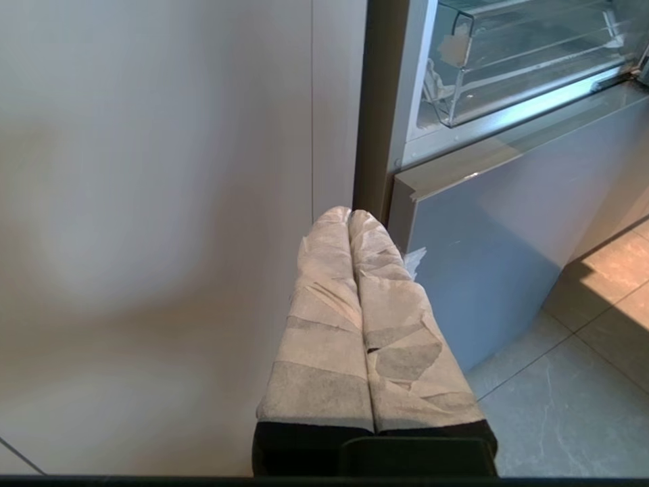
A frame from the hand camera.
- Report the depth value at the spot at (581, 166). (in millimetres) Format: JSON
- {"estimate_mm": 802}
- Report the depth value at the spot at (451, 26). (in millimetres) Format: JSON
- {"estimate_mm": 509}
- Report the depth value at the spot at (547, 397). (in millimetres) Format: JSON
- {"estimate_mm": 1228}
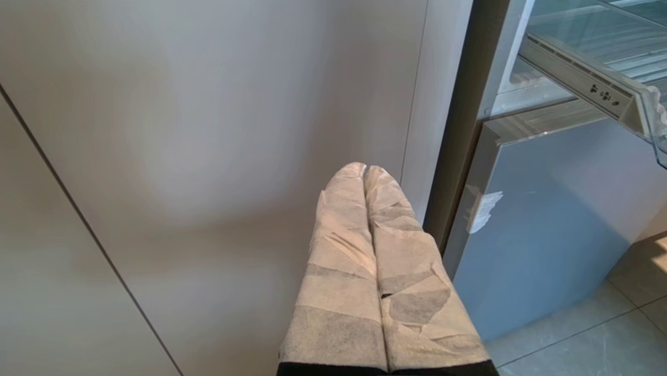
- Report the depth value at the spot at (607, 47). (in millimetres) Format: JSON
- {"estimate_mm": 654}
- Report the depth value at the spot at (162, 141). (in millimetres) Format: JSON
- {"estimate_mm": 466}
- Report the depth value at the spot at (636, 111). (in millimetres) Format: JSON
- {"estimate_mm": 481}
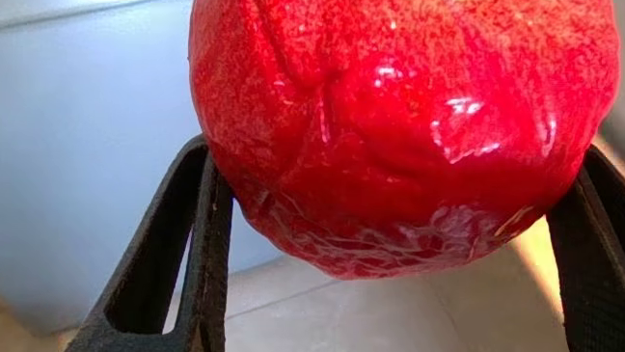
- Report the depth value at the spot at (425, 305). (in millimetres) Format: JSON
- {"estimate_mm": 1247}
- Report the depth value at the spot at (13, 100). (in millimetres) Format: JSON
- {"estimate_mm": 675}
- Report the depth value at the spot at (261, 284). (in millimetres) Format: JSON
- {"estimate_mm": 1252}
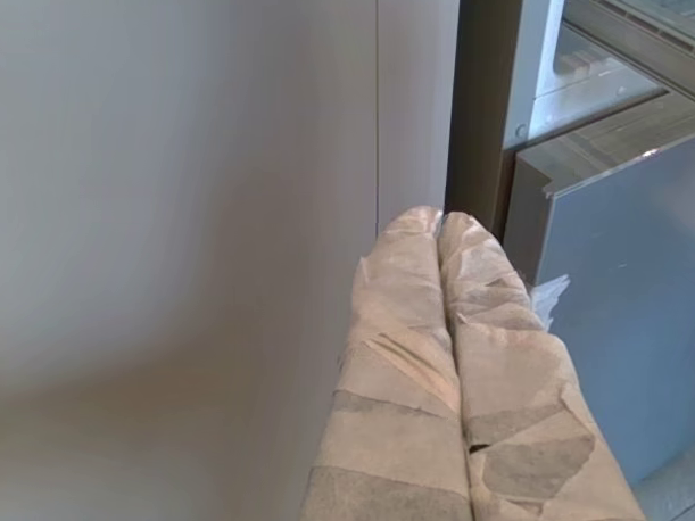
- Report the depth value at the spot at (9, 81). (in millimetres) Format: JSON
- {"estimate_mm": 378}
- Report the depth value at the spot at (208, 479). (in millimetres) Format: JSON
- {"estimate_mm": 687}
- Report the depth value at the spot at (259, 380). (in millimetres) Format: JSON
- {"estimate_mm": 639}
